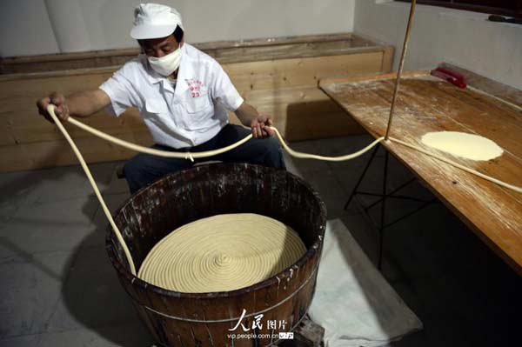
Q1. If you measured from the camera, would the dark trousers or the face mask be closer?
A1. the face mask

